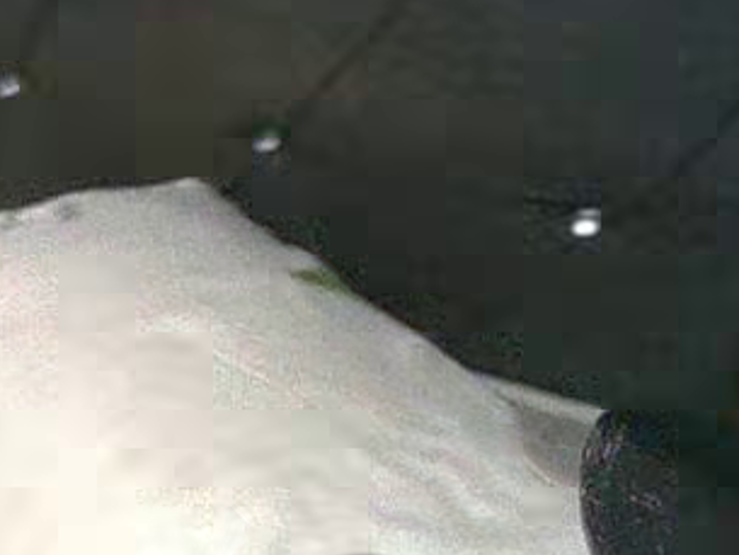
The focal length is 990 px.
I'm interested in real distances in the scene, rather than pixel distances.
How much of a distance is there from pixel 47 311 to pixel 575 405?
1.428 feet

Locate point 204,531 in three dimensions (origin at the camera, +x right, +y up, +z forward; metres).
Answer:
(-0.080, -0.124, 0.465)

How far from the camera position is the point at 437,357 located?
614 millimetres

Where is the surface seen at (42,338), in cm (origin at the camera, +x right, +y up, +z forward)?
(-21.0, -3.8, 60.9)

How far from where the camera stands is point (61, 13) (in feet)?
2.859

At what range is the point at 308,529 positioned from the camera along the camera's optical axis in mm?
465

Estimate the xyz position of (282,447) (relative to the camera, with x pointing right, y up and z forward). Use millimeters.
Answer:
(-46, -89, 507)

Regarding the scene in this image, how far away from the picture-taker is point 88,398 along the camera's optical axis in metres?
0.555

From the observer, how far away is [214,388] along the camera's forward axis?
21.45 inches

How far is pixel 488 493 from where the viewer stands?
19.80 inches

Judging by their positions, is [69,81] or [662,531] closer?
[662,531]

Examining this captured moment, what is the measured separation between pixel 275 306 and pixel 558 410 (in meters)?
0.302

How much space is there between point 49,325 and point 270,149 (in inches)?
11.75

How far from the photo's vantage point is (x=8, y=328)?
24.82 inches

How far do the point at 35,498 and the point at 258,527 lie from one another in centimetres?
14.5

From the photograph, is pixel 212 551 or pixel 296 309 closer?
pixel 212 551

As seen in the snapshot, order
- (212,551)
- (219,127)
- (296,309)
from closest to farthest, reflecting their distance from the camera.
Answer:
(212,551) → (296,309) → (219,127)

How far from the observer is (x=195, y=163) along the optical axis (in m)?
0.887

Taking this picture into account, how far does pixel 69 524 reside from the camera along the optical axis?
0.498 meters

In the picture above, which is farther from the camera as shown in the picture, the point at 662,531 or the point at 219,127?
the point at 219,127

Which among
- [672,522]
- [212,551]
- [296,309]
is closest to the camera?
[672,522]

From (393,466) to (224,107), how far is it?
44.6 cm

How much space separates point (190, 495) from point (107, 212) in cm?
32.1
